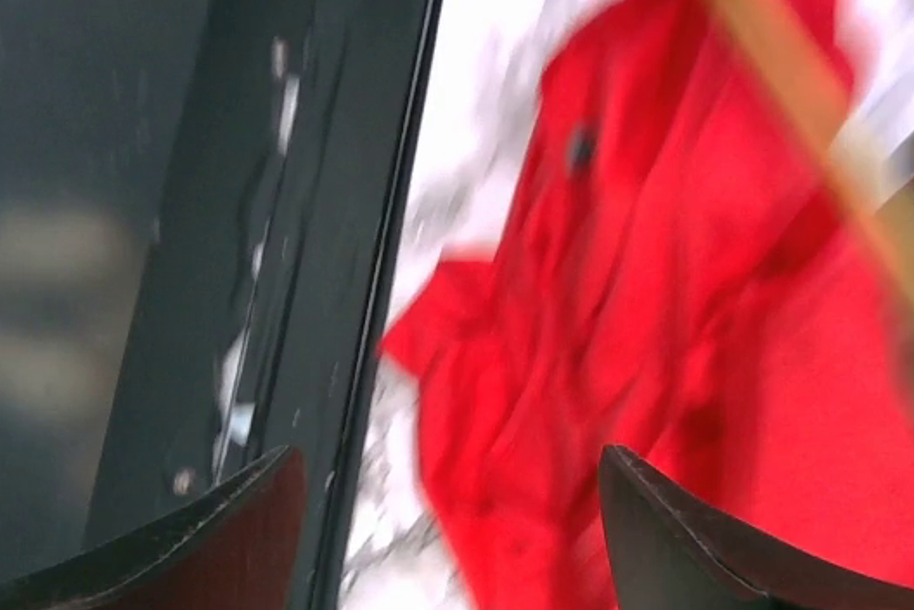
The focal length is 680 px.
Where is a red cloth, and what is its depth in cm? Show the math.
Pixel: (677, 304)
Edges: (421, 476), (870, 262)
Size in pixels = √((870 - 421)² + (476 - 262)²) = 497 px
Real size ≈ 21.3 cm
Depth = focal length × real size / size in pixels = 680 × 21.3 / 497 = 29.1 cm
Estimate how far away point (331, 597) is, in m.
0.34
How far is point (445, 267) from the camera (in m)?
0.35
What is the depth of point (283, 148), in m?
0.38
